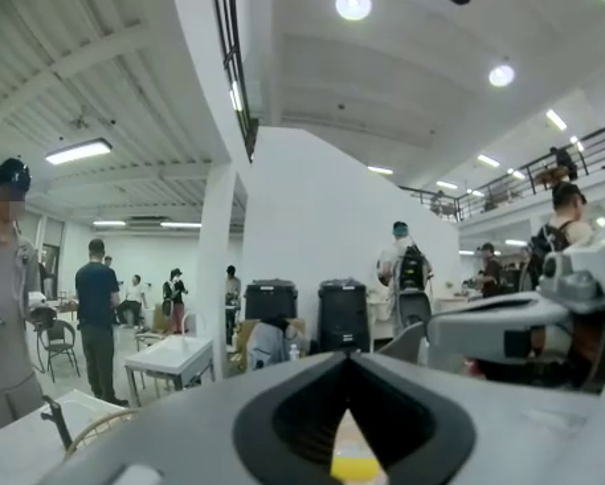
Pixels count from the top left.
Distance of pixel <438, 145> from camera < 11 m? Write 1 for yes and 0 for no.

1

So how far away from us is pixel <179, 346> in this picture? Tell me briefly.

That's 1.47 m.

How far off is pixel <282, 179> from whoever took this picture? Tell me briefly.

About 3.10 m from the camera.

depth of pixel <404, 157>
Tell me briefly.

Looks like 6.72 m.

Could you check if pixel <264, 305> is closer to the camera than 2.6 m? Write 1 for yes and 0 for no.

1

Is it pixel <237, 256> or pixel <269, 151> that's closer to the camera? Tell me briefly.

Should be pixel <269, 151>.

